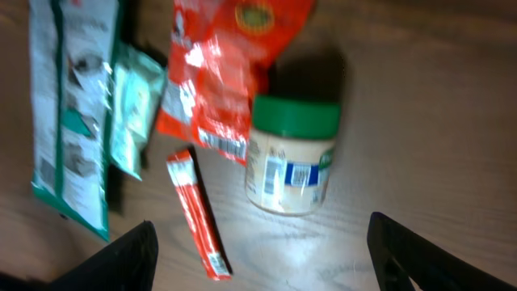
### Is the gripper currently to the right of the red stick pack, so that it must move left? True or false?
True.

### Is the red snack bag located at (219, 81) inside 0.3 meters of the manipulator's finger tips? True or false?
True.

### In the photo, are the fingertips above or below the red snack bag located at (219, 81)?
Below.

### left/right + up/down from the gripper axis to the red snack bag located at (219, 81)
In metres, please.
left by 0.030, up by 0.031

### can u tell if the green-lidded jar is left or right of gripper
right

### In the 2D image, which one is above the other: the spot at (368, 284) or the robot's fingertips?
The robot's fingertips.

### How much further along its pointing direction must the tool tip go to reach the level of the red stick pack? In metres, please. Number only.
0.150

